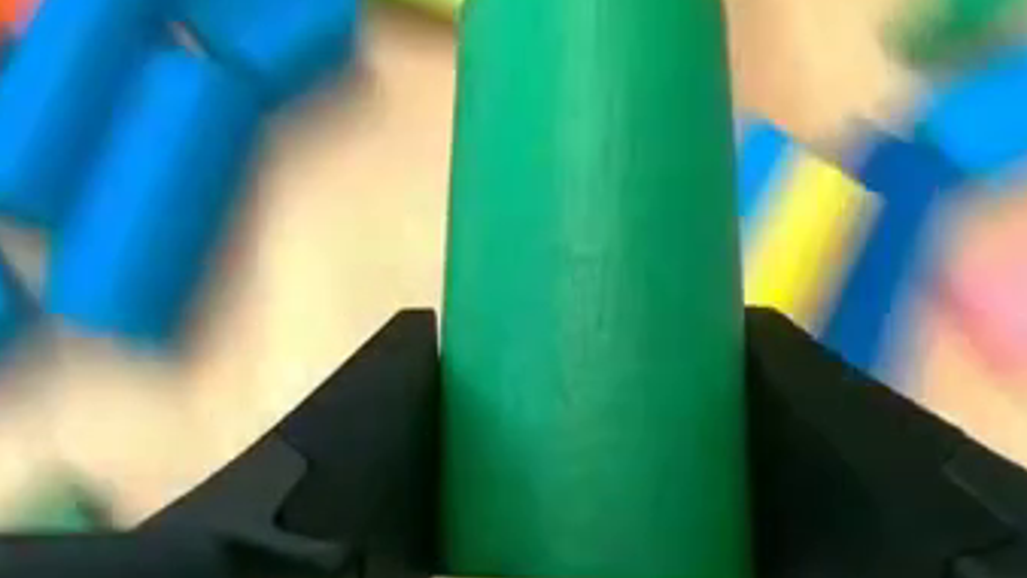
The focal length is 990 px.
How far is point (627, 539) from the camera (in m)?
0.078
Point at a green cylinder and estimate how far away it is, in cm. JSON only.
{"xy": [590, 466], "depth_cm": 8.0}
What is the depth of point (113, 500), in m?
0.200
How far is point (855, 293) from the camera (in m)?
0.217
